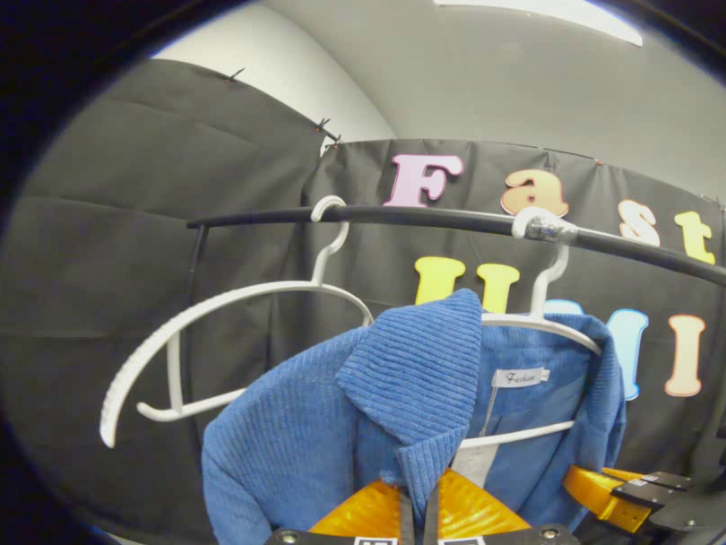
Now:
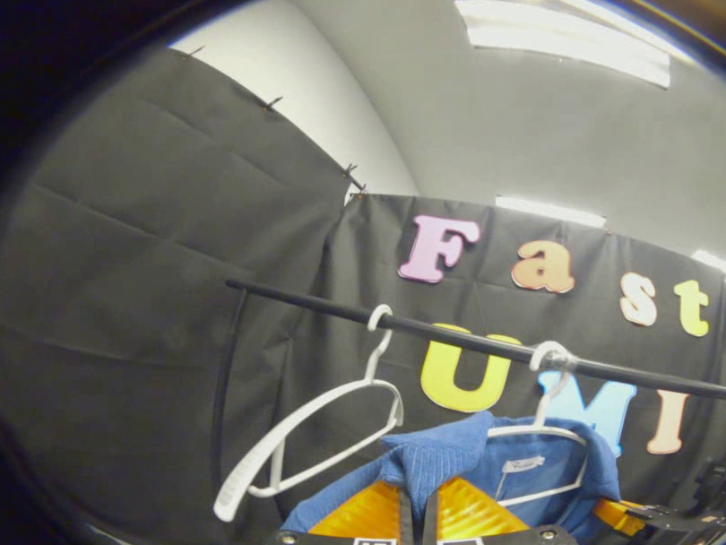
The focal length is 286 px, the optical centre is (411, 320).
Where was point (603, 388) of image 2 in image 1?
[613, 317]
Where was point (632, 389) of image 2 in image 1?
[643, 319]
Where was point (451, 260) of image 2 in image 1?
[435, 193]
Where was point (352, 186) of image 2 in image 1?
[327, 139]
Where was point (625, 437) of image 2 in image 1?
[641, 374]
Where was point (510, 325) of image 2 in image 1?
[504, 255]
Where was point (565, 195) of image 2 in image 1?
[552, 137]
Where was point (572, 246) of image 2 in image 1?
[562, 175]
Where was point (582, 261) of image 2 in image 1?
[574, 189]
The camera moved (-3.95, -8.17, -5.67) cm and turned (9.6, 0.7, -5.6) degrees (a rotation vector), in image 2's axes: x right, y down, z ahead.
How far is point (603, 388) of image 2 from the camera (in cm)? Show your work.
In image 1: (613, 317)
Lens distortion: too large to triangulate
Estimated depth ≈ 77.5 cm
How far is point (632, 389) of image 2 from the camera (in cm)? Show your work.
In image 1: (643, 319)
Lens distortion: too large to triangulate
Estimated depth ≈ 73.9 cm
